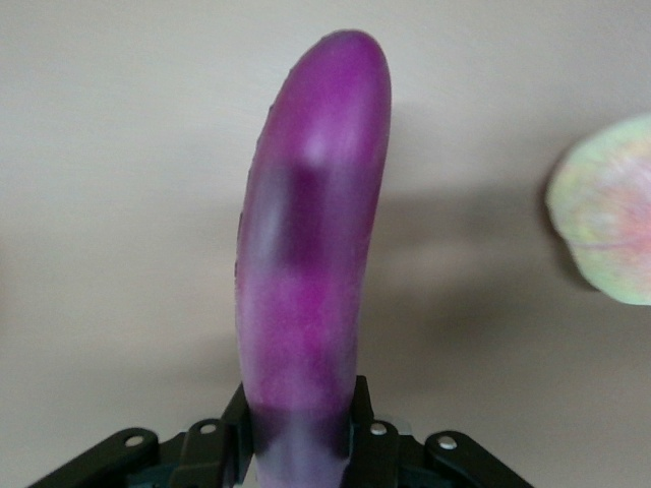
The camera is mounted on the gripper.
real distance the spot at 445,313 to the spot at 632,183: 0.10 meters.
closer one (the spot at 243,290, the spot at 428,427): The spot at 243,290.
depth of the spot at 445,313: 0.21 meters.
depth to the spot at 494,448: 0.22 meters.
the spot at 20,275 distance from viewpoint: 0.22 meters.
